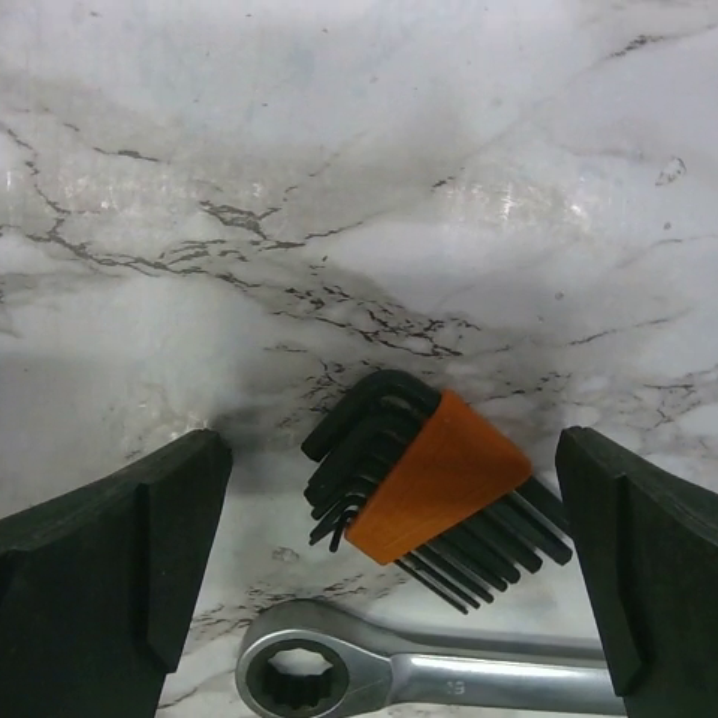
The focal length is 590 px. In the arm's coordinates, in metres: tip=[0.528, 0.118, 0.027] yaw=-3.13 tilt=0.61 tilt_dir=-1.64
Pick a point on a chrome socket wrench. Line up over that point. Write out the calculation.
Chrome socket wrench: at (376, 666)
Going straight down, the gripper lands at: (391, 437)
Error right in the picture ~ -0.007 m
Error up in the picture ~ -0.071 m
Picture right, in the arm's axes = (cos(yaw), sin(yaw)) = (cos(-3.13), sin(-3.13)) = (-1.000, -0.012)
Picture up, in the arm's axes = (-sin(yaw), cos(yaw)) = (0.012, -1.000)
Move = error right * picture right + error up * picture up = -0.007 * (-1.000, -0.012) + (-0.071) * (0.012, -1.000) = (0.006, 0.071) m
Goal = tip + move = (0.528, 0.118) + (0.006, 0.071) = (0.534, 0.189) m
Distance to move = sqrt(0.006**2 + 0.071**2) = 0.071 m
Lined up to begin with (within 0.02 m)? 0.071 >= 0.02, so no
